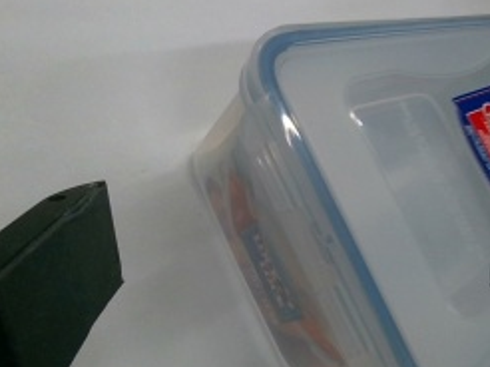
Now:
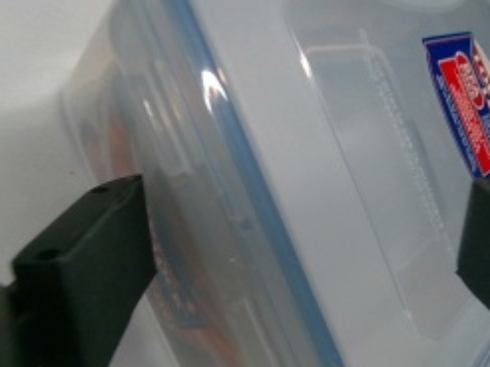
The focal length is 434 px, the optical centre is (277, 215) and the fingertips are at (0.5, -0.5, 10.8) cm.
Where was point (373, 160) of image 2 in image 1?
[419, 192]
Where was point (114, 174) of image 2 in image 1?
[232, 214]
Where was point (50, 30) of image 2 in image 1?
[184, 116]
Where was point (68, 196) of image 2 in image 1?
[195, 234]
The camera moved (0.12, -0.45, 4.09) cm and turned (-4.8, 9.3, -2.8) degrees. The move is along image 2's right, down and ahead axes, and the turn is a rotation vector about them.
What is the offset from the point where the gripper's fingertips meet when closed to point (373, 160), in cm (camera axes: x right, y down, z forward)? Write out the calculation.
Same point in image 1: (419, 192)
Lens distortion: small
Without the rotation = (419, 192) rotated by (4.8, -9.3, 2.8) degrees = (347, 162)
Shift in x = 347 - 373 = -26 px
Pixels from centre = 347 - 277 = 70 px
Depth = (focal length * move right - pixels from centre * move ahead) / shift = (434 * 0.12 - 70 * 4.09) / (-26) = (52.08 - 286.3) / (-26) = -234.22 / (-26) = 9.0 cm
Right of the camera = (x - centre x) * depth / focal length = (373 - 277) * 9.0 / 434 = 2.0 cm
Down from the camera = (y - centre y) * depth / focal length = (160 - 215) * 9.0 / 434 = -1.1 cm
Offset = (right, down, depth) - fingertips = (2.0, -1.1, 9.0) - (0.5, -0.5, 10.8) = (1.5, -0.6, -1.8) cm
Between the fingers? maybe
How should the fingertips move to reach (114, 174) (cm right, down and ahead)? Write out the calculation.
Same point in image 1: (232, 214)
Lens distortion: small
Without the rotation = (232, 214) rotated by (4.8, -9.3, 2.8) degrees = (160, 173)
Shift in x = 160 - 114 = 46 px
Pixels from centre = 160 - 277 = -117 px
Depth = (focal length * move right - pixels from centre * move ahead) / shift = (434 * 0.12 - (-117) * 4.09) / 46 = (52.08 - (-478.53)) / 46 = 530.61 / 46 = 11.5 cm
Right of the camera = (x - centre x) * depth / focal length = (114 - 277) * 11.5 / 434 = -4.3 cm
Down from the camera = (y - centre y) * depth / focal length = (174 - 215) * 11.5 / 434 = -1.1 cm
Offset = (right, down, depth) - fingertips = (-4.3, -1.1, 11.5) - (0.5, -0.5, 10.8) = (-4.8, -0.6, 0.7) cm
Between the fingers? maybe
